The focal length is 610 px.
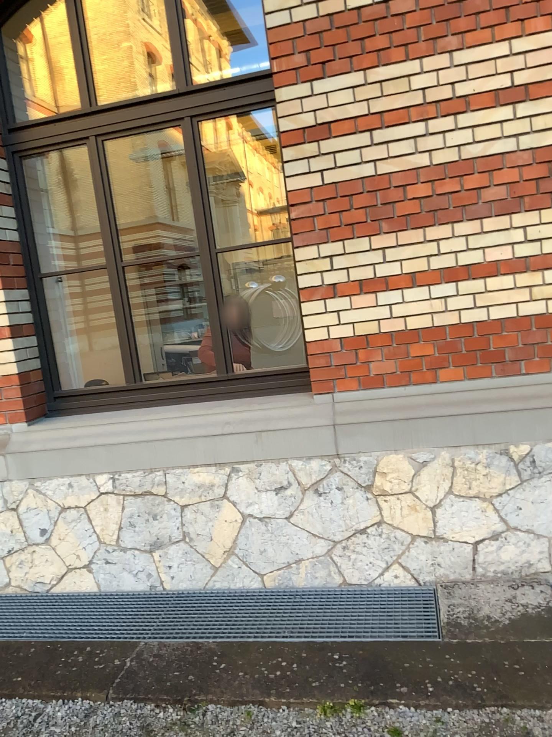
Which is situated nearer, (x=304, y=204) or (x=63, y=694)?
(x=63, y=694)

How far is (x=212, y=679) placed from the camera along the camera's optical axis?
2.50 m

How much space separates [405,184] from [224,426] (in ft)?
5.08

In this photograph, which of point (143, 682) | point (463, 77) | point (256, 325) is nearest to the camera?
point (143, 682)

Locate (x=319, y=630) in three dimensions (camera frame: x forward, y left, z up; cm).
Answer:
(278, -20, -123)

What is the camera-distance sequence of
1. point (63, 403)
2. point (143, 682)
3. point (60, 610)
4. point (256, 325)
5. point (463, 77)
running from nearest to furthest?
1. point (143, 682)
2. point (463, 77)
3. point (60, 610)
4. point (63, 403)
5. point (256, 325)

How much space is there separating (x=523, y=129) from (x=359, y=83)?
0.81 meters

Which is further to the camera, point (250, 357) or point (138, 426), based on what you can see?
point (250, 357)

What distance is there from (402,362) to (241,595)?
1.47 meters

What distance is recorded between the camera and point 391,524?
3109 mm

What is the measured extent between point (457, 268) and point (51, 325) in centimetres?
248

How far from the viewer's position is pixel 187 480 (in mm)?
3305

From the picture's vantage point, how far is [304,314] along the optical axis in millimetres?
3178

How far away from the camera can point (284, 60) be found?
301cm

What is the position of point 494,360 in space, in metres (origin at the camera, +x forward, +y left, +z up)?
(2.99, -1.08, 0.00)

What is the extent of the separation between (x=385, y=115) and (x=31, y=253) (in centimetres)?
218

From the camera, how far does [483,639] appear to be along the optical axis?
8.35 feet

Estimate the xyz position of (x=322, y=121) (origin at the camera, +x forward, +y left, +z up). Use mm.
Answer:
(3020, -235, 1188)

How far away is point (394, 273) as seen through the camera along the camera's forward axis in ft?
10.0

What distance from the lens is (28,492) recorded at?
353 cm

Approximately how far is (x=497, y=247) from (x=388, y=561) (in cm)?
166

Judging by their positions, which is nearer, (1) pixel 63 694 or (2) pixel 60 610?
(1) pixel 63 694

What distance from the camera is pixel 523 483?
2.95 m
